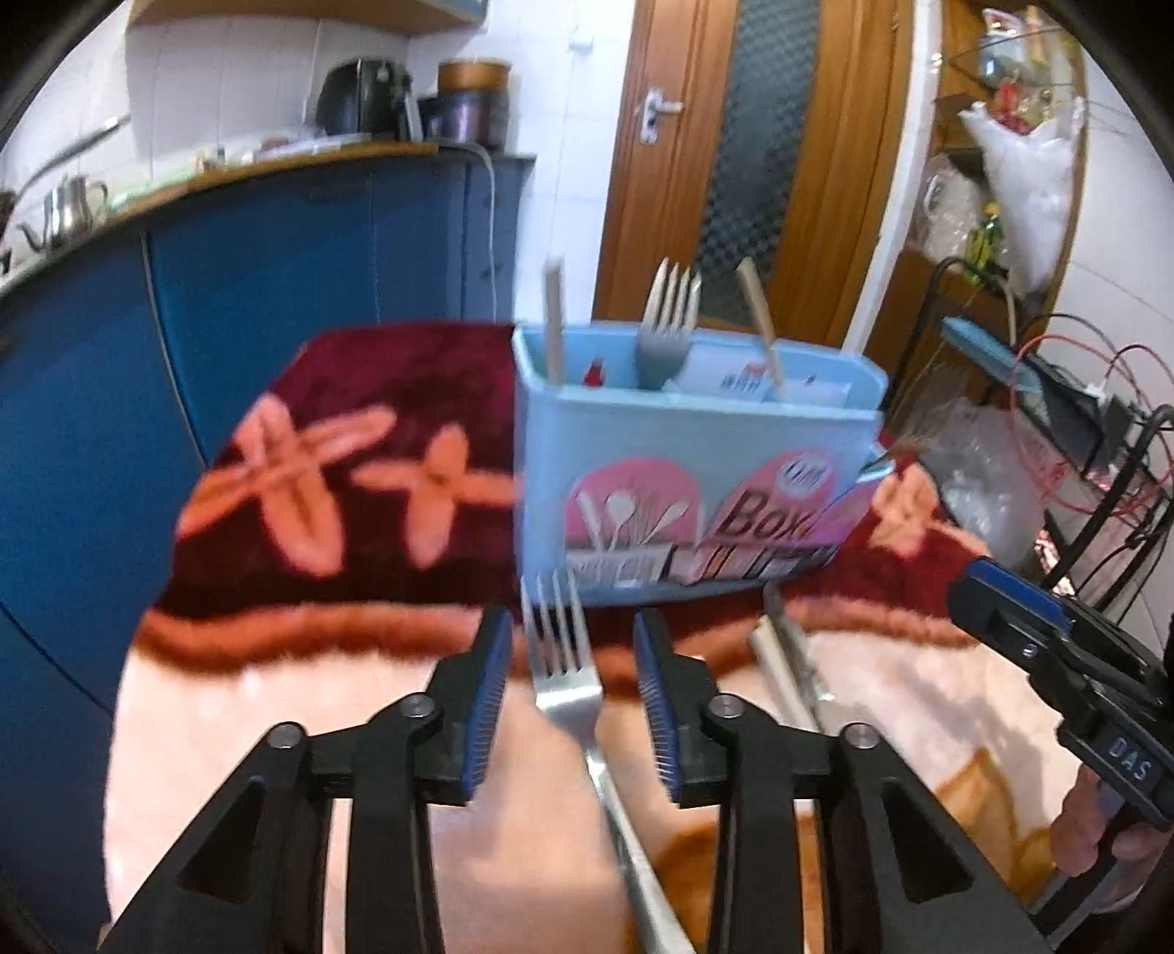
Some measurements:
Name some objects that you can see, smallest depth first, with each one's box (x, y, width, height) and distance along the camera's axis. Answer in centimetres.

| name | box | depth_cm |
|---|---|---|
| light blue cutlery box | [512, 322, 380, 283] | 16.1 |
| silver fork | [521, 574, 175, 380] | 16.2 |
| wooden chopstick | [737, 257, 47, 137] | 18.0 |
| silver fork | [636, 258, 65, 132] | 18.2 |
| blue kitchen cabinet | [149, 164, 228, 296] | 44.6 |
| blue kitchen cabinet | [371, 157, 96, 165] | 77.8 |
| blue kitchen cabinet | [461, 157, 70, 166] | 126.8 |

